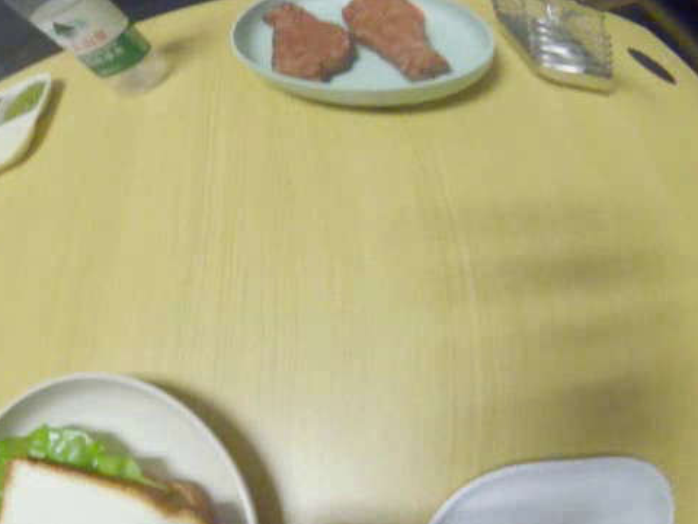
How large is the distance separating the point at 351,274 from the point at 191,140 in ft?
0.586

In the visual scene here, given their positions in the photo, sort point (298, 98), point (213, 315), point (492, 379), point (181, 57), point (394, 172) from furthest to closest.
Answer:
point (181, 57) → point (298, 98) → point (394, 172) → point (213, 315) → point (492, 379)

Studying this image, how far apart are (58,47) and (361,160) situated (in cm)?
58.3

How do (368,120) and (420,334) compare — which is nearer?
(420,334)

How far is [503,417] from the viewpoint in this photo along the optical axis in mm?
214

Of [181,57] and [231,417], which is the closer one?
[231,417]

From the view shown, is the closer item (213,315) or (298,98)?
(213,315)

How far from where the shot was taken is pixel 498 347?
0.764ft

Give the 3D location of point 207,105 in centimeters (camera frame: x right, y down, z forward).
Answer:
(-9.9, -14.9, 36.2)

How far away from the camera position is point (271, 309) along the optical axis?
25.8 centimetres

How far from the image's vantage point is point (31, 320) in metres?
0.280

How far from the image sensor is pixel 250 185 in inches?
12.06

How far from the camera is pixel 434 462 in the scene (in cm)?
20.6

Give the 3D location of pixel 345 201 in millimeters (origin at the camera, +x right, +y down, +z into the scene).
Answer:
(0, -41, 289)

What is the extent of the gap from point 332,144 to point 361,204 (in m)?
0.060

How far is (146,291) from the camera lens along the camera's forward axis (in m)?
0.276

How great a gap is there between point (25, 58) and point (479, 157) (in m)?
0.675

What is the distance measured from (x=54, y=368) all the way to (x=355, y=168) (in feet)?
0.807

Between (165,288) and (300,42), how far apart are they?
0.253 metres

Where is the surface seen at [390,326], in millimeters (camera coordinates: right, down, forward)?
(22, 36, 245)

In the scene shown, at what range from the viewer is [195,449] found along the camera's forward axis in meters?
0.204

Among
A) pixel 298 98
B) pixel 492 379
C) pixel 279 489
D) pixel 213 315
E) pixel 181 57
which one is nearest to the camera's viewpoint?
pixel 279 489

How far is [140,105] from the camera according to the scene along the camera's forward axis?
0.383 meters
